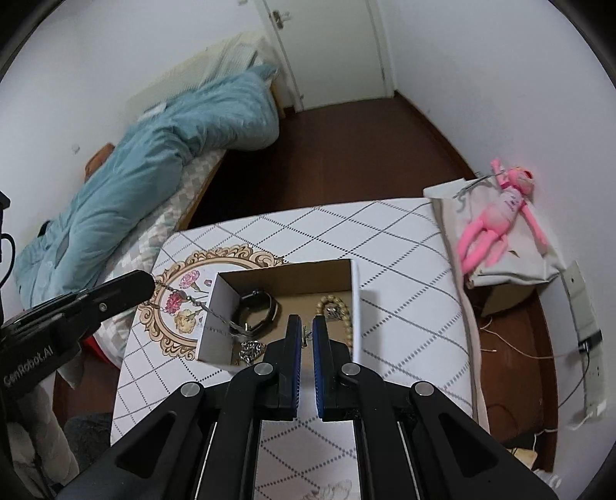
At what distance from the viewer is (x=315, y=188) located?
3.716 feet

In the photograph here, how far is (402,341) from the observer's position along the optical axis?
0.826 feet

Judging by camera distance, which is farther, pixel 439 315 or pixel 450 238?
pixel 450 238

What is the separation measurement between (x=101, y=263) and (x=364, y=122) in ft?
5.563

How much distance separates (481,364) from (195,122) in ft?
3.865

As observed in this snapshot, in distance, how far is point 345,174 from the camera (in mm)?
1145

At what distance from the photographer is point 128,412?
26.9cm

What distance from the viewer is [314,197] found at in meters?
1.097

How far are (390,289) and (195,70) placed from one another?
2.218m

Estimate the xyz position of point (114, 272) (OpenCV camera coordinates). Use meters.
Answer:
(-0.461, 0.027, 0.437)

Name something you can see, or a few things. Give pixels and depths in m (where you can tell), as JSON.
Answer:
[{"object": "black watch", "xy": [258, 307], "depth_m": 0.328}, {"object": "teal duvet", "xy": [153, 162], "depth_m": 0.499}, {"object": "silver chain", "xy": [196, 303]}, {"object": "pink plush toy", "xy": [496, 215], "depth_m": 0.515}, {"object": "open white cardboard box", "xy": [354, 303], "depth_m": 0.222}, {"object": "patterned table", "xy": [404, 246], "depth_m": 0.322}]

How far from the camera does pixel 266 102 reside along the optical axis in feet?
3.786

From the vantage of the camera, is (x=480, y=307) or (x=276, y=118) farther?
(x=276, y=118)

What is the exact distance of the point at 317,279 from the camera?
0.289m

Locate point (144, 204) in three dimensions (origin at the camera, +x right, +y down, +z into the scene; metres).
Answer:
(-0.422, -0.150, 0.508)

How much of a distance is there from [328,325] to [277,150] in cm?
147.5

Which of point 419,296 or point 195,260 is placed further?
point 195,260

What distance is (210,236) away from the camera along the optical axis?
17.79 inches
